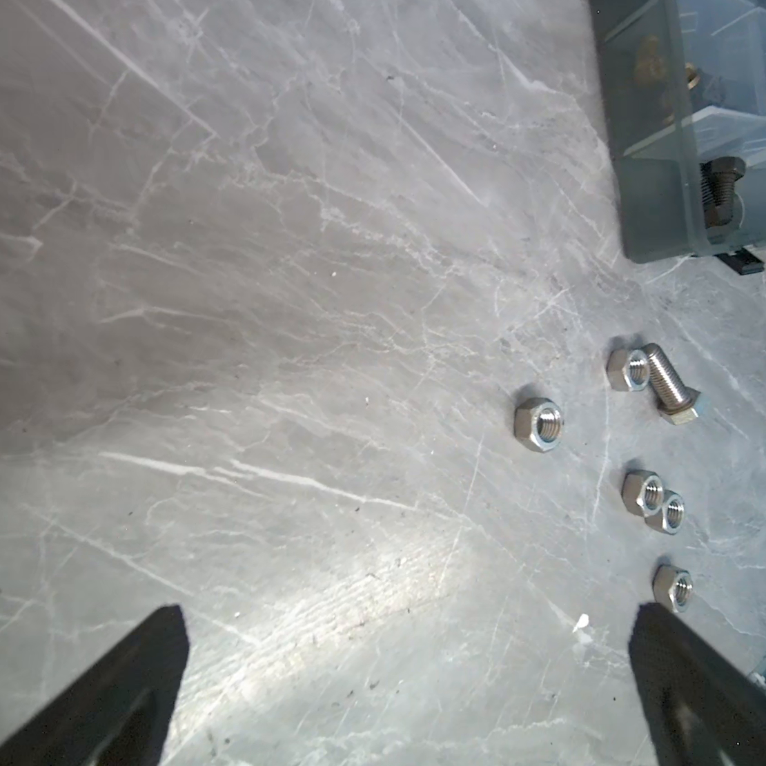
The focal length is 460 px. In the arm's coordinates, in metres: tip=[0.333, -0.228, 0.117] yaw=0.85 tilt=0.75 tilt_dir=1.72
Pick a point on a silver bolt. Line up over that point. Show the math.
Silver bolt: at (671, 387)
Going straight down, the gripper lands at: (284, 527)
Gap right in the picture: about 0.233 m
Gap up in the picture: about 0.053 m
Picture right, in the arm's axes = (cos(yaw), sin(yaw)) = (cos(0.85), sin(0.85)) = (0.660, 0.751)
Picture up, in the arm's axes = (-sin(yaw), cos(yaw)) = (-0.751, 0.660)
Move = gap right * picture right + gap up * picture up = 0.233 * (0.660, 0.751) + 0.053 * (-0.751, 0.660) = (0.114, 0.210) m
New position = tip + move = (0.333, -0.228) + (0.114, 0.210) = (0.447, -0.018) m
Distance to move = sqrt(0.114^2 + 0.210^2) = 0.239 m
Lined up before the move (within 0.02 m)? 0.239 >= 0.02, so no
